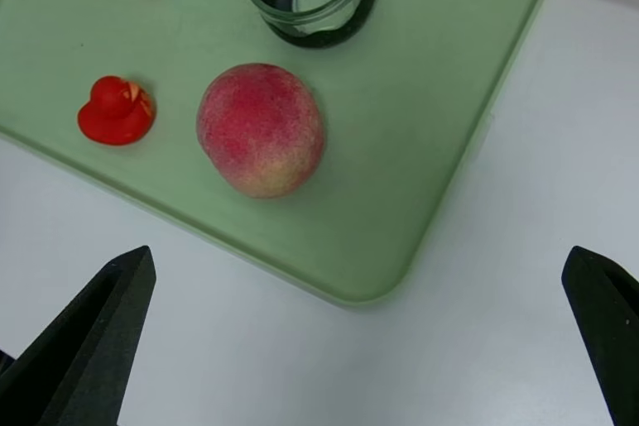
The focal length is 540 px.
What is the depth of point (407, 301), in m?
0.323
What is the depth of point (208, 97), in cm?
28.9
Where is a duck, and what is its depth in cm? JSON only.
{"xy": [116, 111], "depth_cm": 34.6}
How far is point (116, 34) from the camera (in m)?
0.388
